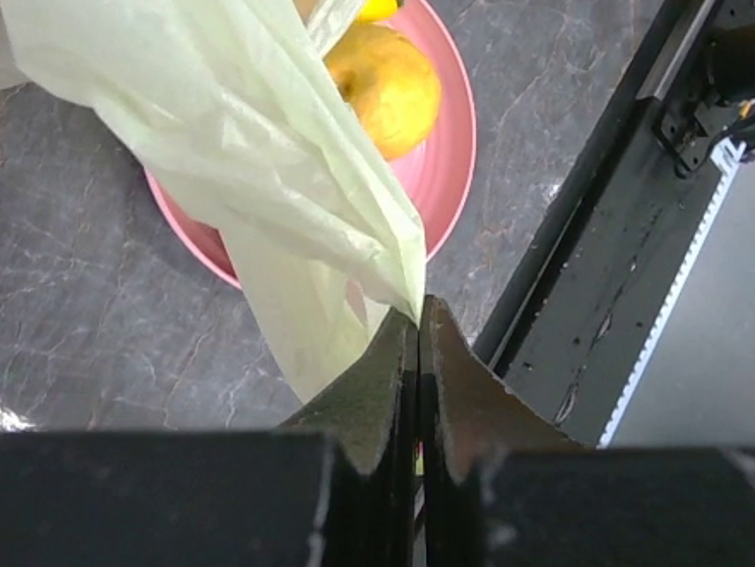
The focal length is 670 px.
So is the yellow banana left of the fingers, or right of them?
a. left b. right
a
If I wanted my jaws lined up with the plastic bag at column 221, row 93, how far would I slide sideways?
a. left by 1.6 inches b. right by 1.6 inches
a
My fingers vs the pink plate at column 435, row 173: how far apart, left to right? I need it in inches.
Right by 0.3 inches.
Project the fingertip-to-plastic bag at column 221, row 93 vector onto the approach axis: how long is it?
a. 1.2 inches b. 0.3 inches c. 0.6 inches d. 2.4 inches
a
